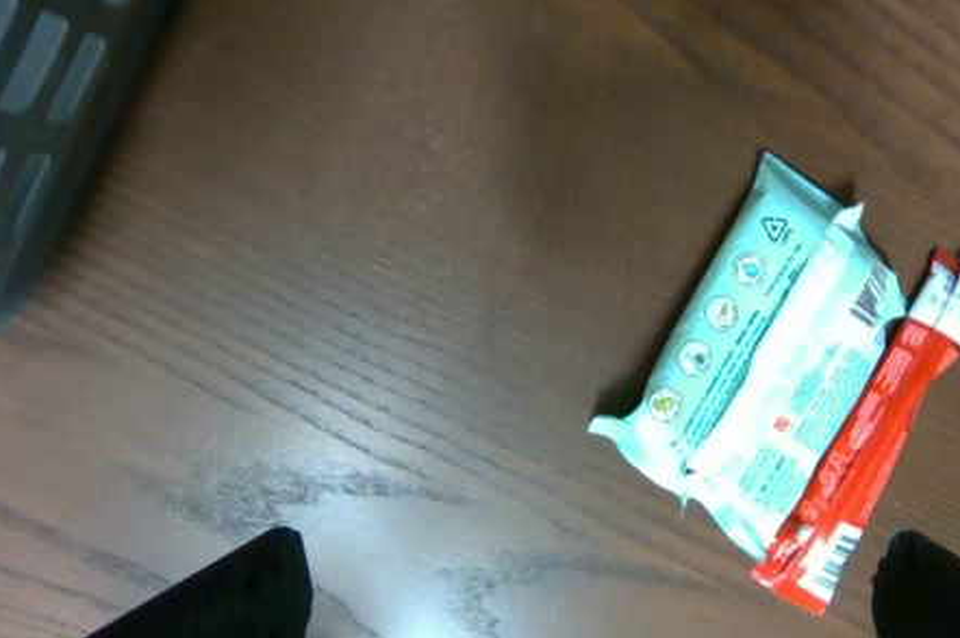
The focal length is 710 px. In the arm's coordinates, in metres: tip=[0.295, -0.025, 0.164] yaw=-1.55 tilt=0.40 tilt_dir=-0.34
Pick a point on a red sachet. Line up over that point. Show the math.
Red sachet: pixel (874, 439)
Going straight down, the gripper lands at: (516, 370)
Offset right in the image ≈ 0.136 m
Offset up in the image ≈ -0.026 m
Image right, in the arm's axes = (cos(yaw), sin(yaw)) = (cos(-1.55), sin(-1.55)) = (0.021, -1.000)
Image up, in the arm's axes = (-sin(yaw), cos(yaw)) = (1.000, 0.021)
Move = offset right × image right + offset up × image up = 0.136 × (0.021, -1.000) + (-0.026) × (1.000, 0.021) = (-0.023, -0.137) m
Goal = tip + move = (0.295, -0.025) + (-0.023, -0.137) = (0.272, -0.162) m
Distance to move = √((-0.023)² + (-0.137)²) = 0.139 m
Lined up before moving (within 0.02 m)? 0.139 ≥ 0.02, so no
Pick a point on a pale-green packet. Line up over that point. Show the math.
Pale-green packet: pixel (765, 352)
Going straight down, the gripper lands at: (516, 370)
Offset right in the image ≈ 0.087 m
Offset up in the image ≈ 0.010 m
Image right, in the arm's axes = (cos(yaw), sin(yaw)) = (cos(-1.55), sin(-1.55)) = (0.021, -1.000)
Image up, in the arm's axes = (-sin(yaw), cos(yaw)) = (1.000, 0.021)
Move = offset right × image right + offset up × image up = 0.087 × (0.021, -1.000) + 0.010 × (1.000, 0.021) = (0.012, -0.087) m
Goal = tip + move = (0.295, -0.025) + (0.012, -0.087) = (0.307, -0.112) m
Distance to move = √(0.012² + (-0.087)²) = 0.088 m
Lined up before moving (within 0.02 m)? 0.088 ≥ 0.02, so no
